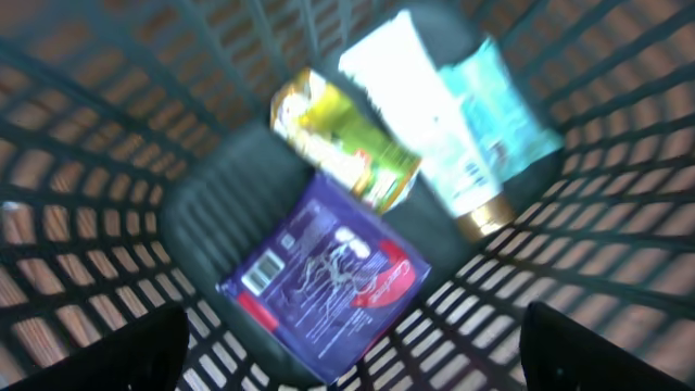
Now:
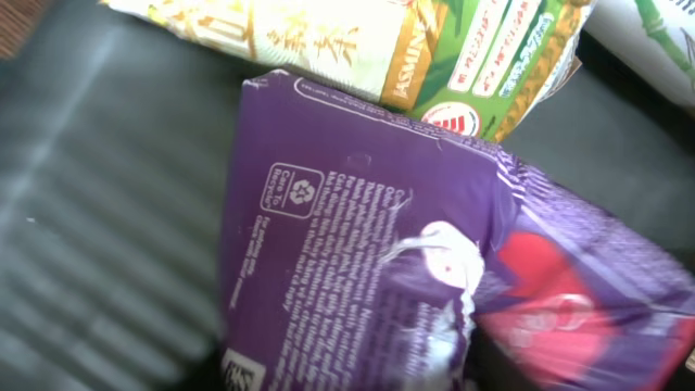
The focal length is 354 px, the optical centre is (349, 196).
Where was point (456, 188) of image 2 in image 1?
[363, 216]
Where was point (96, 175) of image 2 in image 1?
[237, 174]
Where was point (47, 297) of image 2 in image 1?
[201, 216]
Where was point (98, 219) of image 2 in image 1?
[232, 192]
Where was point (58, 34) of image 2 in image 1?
[247, 122]
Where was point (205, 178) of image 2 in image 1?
[280, 189]
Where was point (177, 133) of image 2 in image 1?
[275, 168]
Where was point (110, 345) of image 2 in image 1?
[220, 243]
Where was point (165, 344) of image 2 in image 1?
[243, 249]
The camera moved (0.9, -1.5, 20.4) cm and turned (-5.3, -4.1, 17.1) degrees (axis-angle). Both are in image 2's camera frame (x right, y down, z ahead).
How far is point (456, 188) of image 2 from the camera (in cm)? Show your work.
Match in image 1: (363, 216)
Lens distortion: small
Without the rotation = (363, 216) rotated by (5.3, 4.1, -17.1) degrees = (389, 175)
Shift in x = 389 - 456 = -67 px
Pixels from centre = 389 - 349 = 40 px
Depth = (focal length · move right - pixels from centre · move ahead) / shift = (354 · 0.9 - 40 · 20.4) / (-67) = (318.6 - 816) / (-67) = -497.4 / (-67) = 7.4 cm
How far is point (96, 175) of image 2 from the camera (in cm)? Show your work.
Match in image 1: (237, 174)
Lens distortion: small
Without the rotation = (237, 174) rotated by (5.3, 4.1, -17.1) degrees = (257, 172)
Shift in x = 257 - 96 = 161 px
Pixels from centre = 257 - 349 = -92 px
Depth = (focal length · move right - pixels from centre · move ahead) / shift = (354 · 0.9 - (-92) · 20.4) / 161 = (318.6 - (-1876.8)) / 161 = 2195.4 / 161 = 13.6 cm
